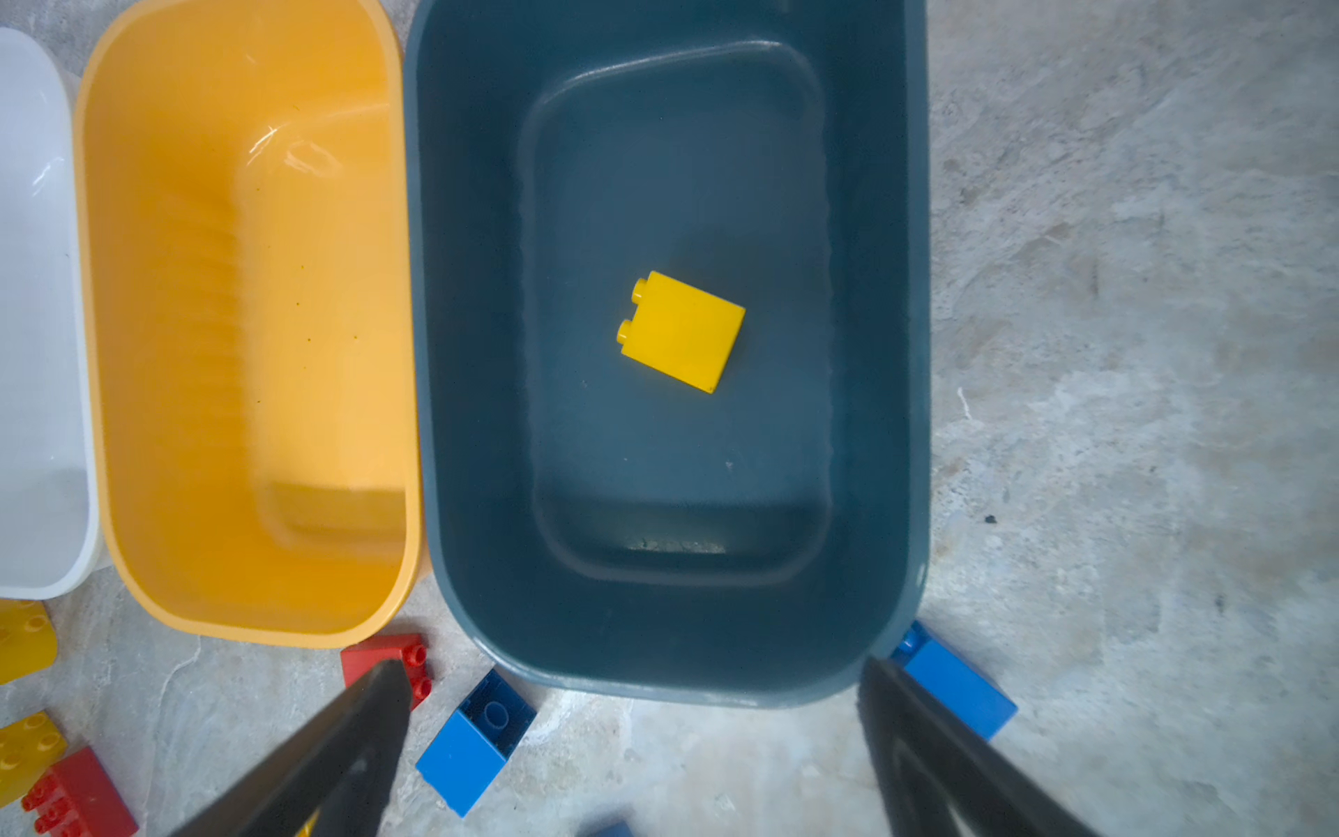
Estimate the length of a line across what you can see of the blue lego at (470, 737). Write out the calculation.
Real span ≈ 3.1 cm
Edges: (448, 720), (504, 764)
Span in pixels = √((504 - 448)² + (764 - 720)²) = 71 px
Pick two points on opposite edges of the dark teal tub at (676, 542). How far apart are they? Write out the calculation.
Real span ≈ 16.3 cm
Edges: (417, 353), (928, 351)
Span in pixels = √((928 - 417)² + (353 - 351)²) = 511 px
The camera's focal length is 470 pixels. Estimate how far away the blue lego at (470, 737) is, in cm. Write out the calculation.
Depth = focal length × real span / span in pixels = 470 × 3.1 / 71 = 20.5 cm
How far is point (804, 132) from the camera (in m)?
0.19
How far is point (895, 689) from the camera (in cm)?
8.2
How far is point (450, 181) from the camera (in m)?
0.18
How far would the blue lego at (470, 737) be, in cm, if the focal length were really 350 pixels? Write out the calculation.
Depth = focal length × real span / span in pixels = 350 × 3.1 / 71 = 15.3 cm
